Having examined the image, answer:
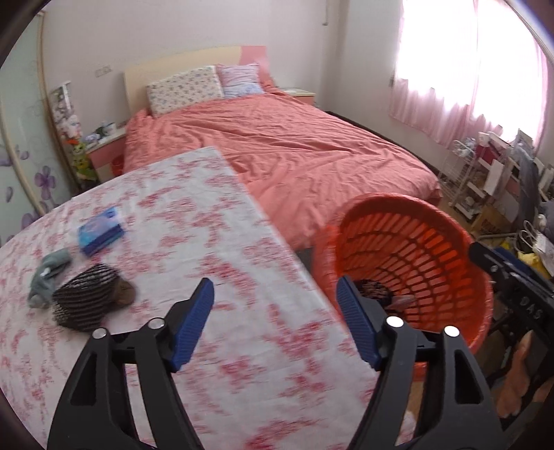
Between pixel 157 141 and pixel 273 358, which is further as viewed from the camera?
pixel 157 141

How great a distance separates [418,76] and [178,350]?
8.690 feet

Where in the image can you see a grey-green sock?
(48, 271)

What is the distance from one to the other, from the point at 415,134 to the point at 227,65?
2.157 m

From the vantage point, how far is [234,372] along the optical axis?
139mm

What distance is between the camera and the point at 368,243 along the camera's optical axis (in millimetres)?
377

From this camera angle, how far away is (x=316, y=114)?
4.655 feet

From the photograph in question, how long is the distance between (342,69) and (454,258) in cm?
304.3

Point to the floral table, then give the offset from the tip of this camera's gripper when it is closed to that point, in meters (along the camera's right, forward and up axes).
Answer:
(215, 242), offset (-0.067, 0.102, 0.017)

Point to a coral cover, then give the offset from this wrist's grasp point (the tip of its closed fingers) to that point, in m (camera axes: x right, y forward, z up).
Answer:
(311,156), offset (0.161, 0.784, 0.348)

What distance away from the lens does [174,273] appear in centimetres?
20.1

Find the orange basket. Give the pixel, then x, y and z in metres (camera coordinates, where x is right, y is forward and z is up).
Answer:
(408, 221), at (0.234, 0.324, 0.008)

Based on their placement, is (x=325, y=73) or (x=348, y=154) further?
(x=325, y=73)

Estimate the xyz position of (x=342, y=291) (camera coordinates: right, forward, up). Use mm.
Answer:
(34, 101, -33)

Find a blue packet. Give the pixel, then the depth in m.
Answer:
[98,232], 0.210 m

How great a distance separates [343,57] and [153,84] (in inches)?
94.06

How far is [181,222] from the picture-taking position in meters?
0.253

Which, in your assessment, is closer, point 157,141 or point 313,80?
point 157,141

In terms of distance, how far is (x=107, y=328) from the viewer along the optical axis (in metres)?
0.147

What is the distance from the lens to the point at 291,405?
4.74 inches

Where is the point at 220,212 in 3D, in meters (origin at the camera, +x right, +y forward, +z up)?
(-0.071, 0.267, 0.018)

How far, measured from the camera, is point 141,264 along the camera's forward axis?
205mm
